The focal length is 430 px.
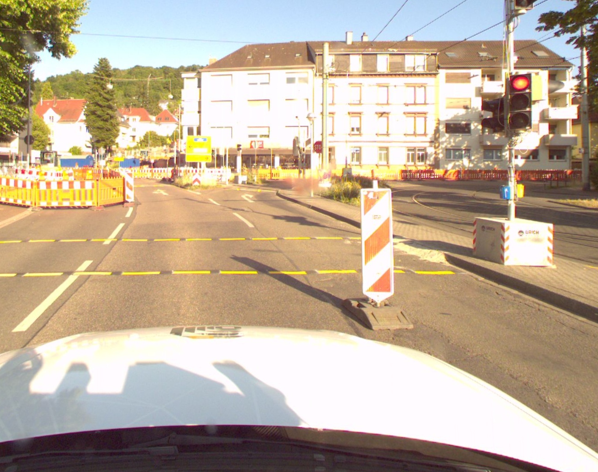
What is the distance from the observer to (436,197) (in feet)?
77.1

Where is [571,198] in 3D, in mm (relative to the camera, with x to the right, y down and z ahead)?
(12760, -2049, 24693)

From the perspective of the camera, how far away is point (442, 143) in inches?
1987

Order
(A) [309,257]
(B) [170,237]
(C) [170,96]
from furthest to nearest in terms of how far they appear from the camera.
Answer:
1. (C) [170,96]
2. (B) [170,237]
3. (A) [309,257]

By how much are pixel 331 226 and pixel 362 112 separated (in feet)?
131

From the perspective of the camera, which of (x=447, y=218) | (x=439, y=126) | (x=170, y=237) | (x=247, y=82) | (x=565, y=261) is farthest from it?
(x=439, y=126)

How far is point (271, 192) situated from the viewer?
78.0 feet

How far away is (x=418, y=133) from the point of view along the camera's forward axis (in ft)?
163

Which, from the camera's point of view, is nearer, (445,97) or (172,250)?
(172,250)

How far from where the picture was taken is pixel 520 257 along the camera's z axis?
731 centimetres

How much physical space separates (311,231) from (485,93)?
47552 millimetres

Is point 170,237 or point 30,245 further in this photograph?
point 170,237

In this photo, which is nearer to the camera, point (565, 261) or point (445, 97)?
point (565, 261)

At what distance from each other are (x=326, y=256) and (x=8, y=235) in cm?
686

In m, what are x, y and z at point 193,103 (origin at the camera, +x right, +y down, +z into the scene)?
(-12.30, -15.01, 47.85)

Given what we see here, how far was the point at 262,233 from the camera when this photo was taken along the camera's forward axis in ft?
32.1

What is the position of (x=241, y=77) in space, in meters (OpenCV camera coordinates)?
(-6.37, -17.41, 46.73)

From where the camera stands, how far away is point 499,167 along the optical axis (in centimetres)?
5180

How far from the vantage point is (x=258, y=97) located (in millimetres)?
47131

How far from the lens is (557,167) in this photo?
52797mm

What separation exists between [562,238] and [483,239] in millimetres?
4805

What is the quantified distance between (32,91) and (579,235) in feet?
91.0

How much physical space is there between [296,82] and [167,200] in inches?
1303
